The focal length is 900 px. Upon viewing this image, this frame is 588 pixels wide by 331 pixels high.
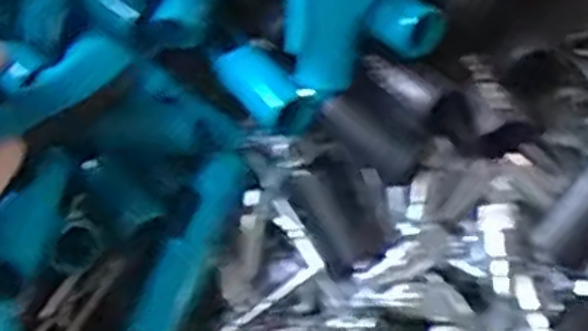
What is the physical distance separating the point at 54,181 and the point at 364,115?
0.184 metres

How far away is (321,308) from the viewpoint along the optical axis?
0.531 m

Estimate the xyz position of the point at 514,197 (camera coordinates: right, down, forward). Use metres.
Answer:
(0.133, 0.019, 0.549)

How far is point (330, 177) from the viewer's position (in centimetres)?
54.9

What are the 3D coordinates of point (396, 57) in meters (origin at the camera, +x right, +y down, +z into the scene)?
(0.058, -0.062, 0.512)

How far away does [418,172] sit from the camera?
53.4 centimetres

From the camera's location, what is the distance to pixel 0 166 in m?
0.444

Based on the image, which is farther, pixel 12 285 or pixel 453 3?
pixel 453 3

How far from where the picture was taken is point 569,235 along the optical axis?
0.513 meters

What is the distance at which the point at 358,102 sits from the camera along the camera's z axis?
53.1 cm

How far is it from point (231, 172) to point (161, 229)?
0.172ft

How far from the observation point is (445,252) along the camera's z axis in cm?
52.0

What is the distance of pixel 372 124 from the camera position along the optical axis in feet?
1.770

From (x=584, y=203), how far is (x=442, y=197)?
0.269 feet

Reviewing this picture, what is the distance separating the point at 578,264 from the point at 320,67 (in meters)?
0.188

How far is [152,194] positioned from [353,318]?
0.476 feet

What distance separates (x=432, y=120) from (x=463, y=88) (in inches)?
1.07

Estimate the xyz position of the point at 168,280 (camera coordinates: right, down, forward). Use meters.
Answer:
(-0.071, 0.065, 0.511)

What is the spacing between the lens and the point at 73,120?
51.1 centimetres
